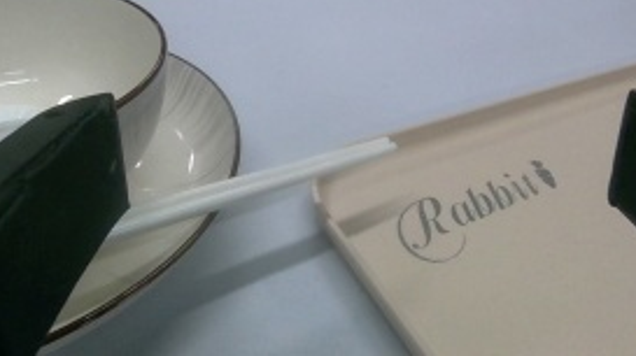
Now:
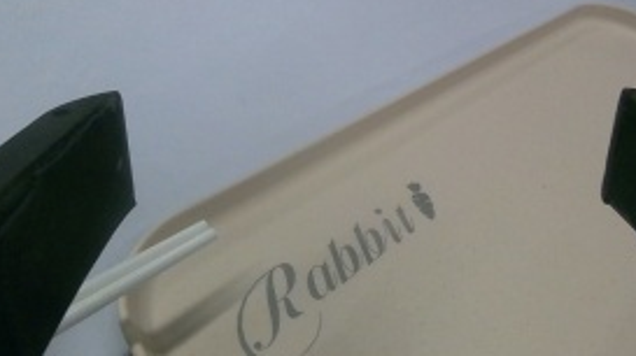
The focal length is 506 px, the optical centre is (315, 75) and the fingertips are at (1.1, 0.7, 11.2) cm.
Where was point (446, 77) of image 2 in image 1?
[562, 87]
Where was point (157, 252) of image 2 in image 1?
[355, 148]
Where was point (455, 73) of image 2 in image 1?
[570, 85]
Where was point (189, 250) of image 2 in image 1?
[375, 155]
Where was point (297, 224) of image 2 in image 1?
[439, 173]
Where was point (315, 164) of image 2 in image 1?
[452, 134]
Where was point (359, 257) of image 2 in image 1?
[493, 203]
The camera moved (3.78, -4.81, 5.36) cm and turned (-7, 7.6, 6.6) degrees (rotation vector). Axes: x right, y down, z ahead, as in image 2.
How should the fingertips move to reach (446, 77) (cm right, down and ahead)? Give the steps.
Same point in image 1: (562, 87)
Lens distortion: small
Without the rotation = (562, 87) rotated by (7, -7.6, -6.6) degrees = (481, 3)
Parallax in y = 3 - 77 = -74 px
Pixels from centre = 3 - 75 = -72 px
Depth = (focal length * move down - pixels from centre * move ahead) / parallax = (506 * (-4.81) - (-72) * 5.36) / (-74) = (-2433.86 - (-385.92)) / (-74) = -2047.94 / (-74) = 27.7 cm
Right of the camera = (x - centre x) * depth / focal length = (446 - 315) * 27.7 / 506 = 7.2 cm
Down from the camera = (y - centre y) * depth / focal length = (77 - 75) * 27.7 / 506 = 0.1 cm
From the fingertips = (right, down, depth) - fingertips = (7.2, 0.1, 27.7) - (1.1, 0.7, 11.2) = (6.1, -0.6, 16.5) cm
Between the fingers? no
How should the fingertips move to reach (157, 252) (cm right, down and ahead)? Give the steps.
Same point in image 1: (355, 148)
Lens distortion: small
Without the rotation = (355, 148) rotated by (7, -7.6, -6.6) degrees = (292, 84)
Parallax in y = 84 - 252 = -168 px
Pixels from centre = 84 - 75 = 9 px
Depth = (focal length * move down - pixels from centre * move ahead) / parallax = (506 * (-4.81) - 9 * 5.36) / (-168) = (-2433.86 - 48.24) / (-168) = -2482.1 / (-168) = 14.8 cm
Right of the camera = (x - centre x) * depth / focal length = (157 - 315) * 14.8 / 506 = -4.6 cm
Down from the camera = (y - centre y) * depth / focal length = (252 - 75) * 14.8 / 506 = 5.2 cm
From the fingertips = (right, down, depth) - fingertips = (-4.6, 5.2, 14.8) - (1.1, 0.7, 11.2) = (-5.7, 4.5, 3.6) cm
Between the fingers? no
